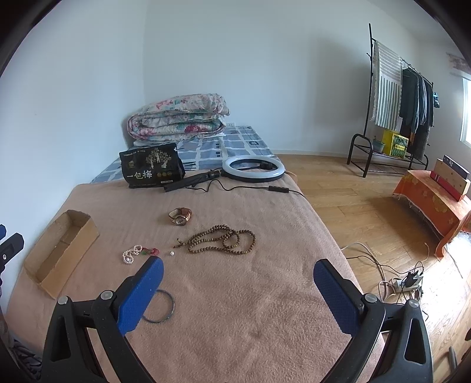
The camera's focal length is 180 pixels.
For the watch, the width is 6.3 centimetres.
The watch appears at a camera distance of 44.9 centimetres.
